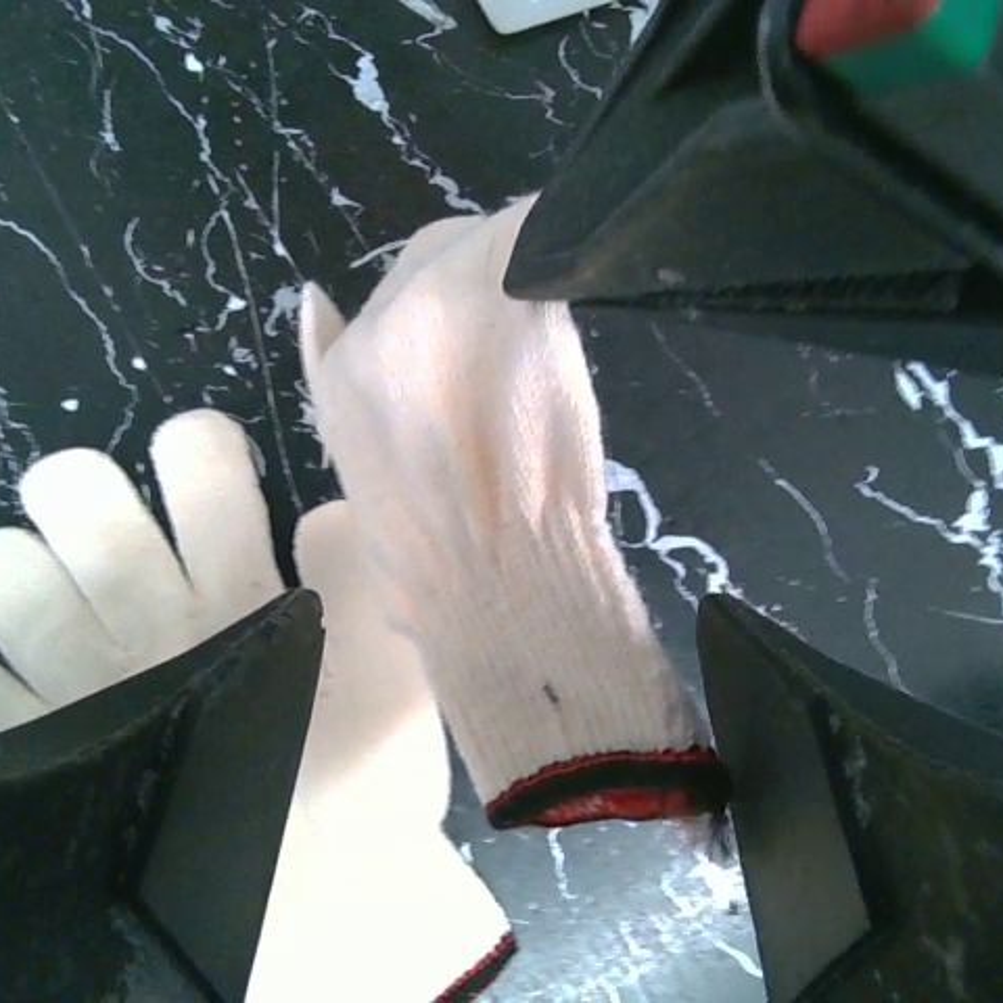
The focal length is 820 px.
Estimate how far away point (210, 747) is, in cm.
9.8
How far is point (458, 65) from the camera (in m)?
0.332
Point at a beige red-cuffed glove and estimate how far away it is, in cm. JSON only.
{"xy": [452, 395], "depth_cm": 13.6}
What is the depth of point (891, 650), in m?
0.293
